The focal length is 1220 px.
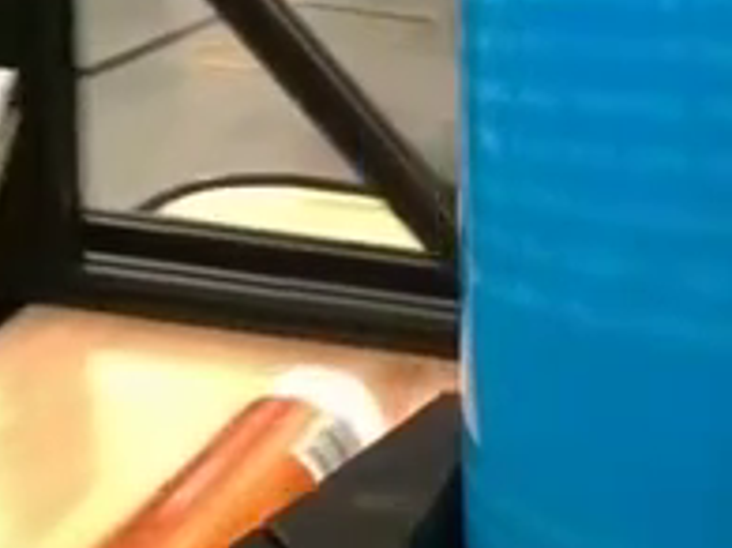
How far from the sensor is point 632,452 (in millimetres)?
66

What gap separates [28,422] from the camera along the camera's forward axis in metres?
0.492

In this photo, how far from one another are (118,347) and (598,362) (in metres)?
0.494

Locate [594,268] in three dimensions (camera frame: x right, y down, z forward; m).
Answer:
(0.013, 0.000, 0.066)

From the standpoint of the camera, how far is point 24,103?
0.557 m

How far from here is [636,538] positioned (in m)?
0.066

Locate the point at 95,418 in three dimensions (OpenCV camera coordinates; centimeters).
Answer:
(-9.6, 5.3, 49.4)

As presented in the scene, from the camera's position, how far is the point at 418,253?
23.15 inches

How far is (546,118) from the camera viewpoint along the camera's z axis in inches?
2.63

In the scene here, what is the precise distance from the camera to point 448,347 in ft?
1.749

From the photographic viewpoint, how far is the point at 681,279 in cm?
6.3

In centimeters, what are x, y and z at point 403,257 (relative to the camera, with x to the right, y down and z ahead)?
(2.0, -0.8, 58.2)

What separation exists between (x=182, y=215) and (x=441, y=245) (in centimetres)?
15.5

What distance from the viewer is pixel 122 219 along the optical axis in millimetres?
615
